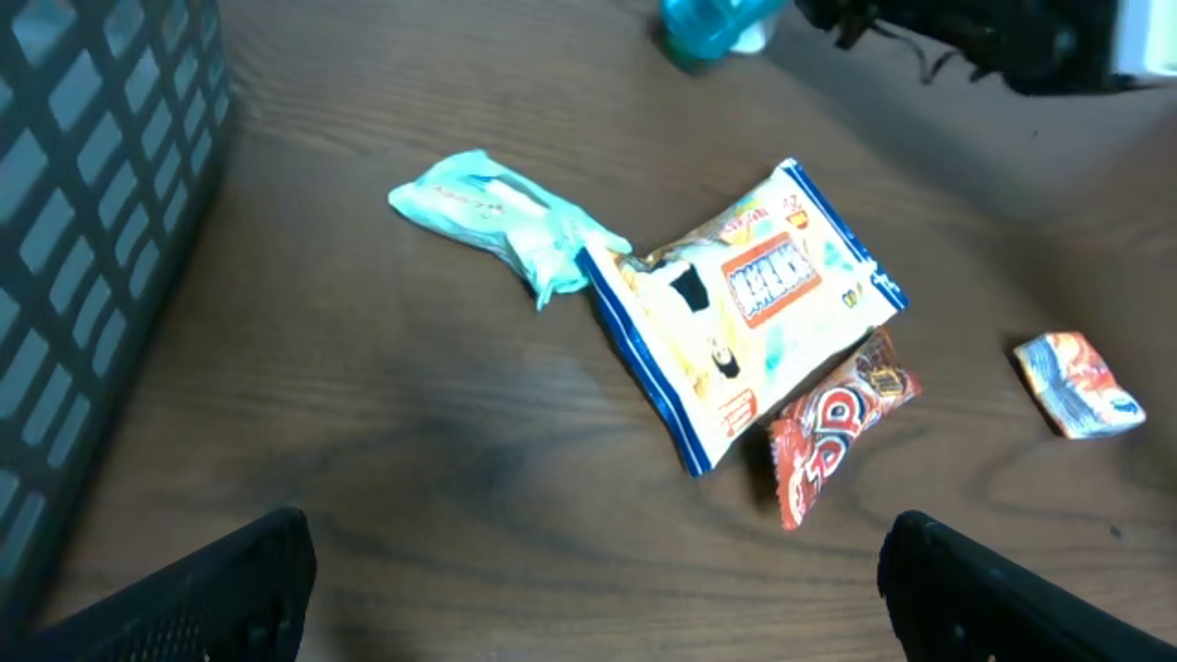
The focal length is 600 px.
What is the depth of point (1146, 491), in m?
0.417
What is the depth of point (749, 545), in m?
0.313
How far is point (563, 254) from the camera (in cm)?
32.9
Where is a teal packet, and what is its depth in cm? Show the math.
Position in the image: (471, 199)
Edges: (430, 169), (587, 277)
Size in pixels = √((587 - 430)² + (277 - 169)²) = 191 px
True size ≈ 11.3 cm
Depth = focal length · true size / size in pixels = 600 · 11.3 / 191 = 35.5 cm
